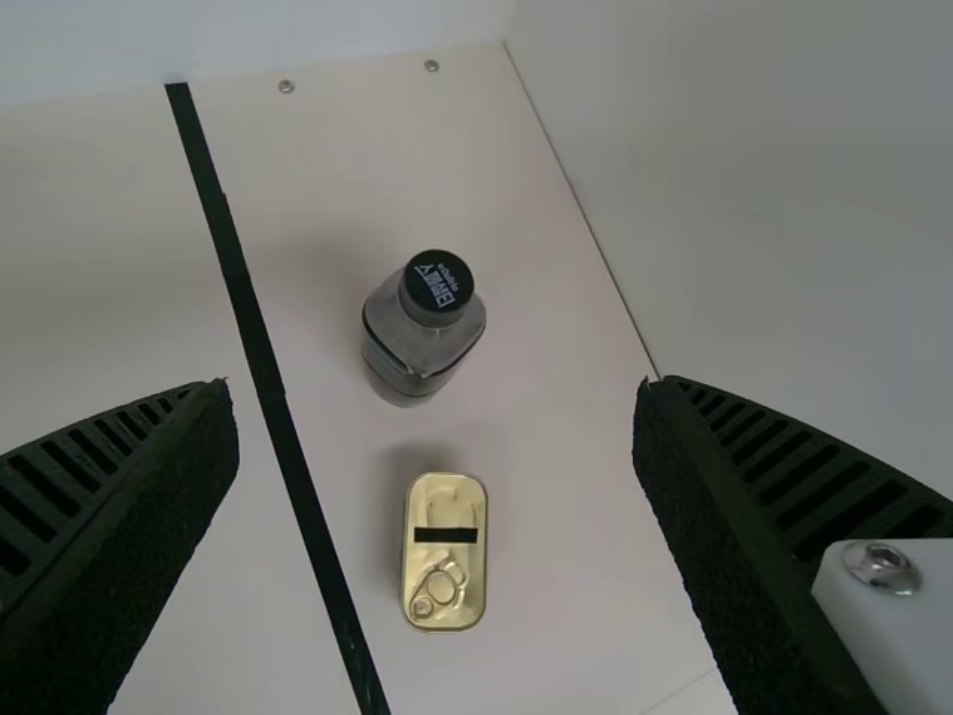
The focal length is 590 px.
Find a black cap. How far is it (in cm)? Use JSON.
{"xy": [438, 279], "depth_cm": 31.5}
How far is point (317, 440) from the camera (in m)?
0.43
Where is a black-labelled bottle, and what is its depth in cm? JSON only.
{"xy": [425, 316], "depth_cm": 31.3}
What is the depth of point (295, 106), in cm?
51.8
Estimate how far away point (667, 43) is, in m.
0.40
